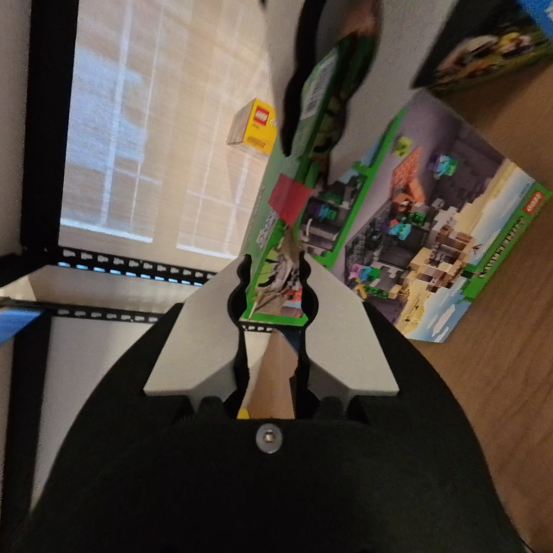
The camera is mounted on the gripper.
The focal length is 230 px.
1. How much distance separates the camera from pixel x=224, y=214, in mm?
594
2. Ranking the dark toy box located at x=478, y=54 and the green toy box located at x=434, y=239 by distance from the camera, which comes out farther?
dark toy box
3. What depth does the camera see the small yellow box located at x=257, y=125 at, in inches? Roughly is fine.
14
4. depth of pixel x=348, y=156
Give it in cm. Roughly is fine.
13
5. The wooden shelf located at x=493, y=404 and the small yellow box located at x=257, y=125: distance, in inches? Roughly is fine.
18
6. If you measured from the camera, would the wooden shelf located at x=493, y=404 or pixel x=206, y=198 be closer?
wooden shelf located at x=493, y=404
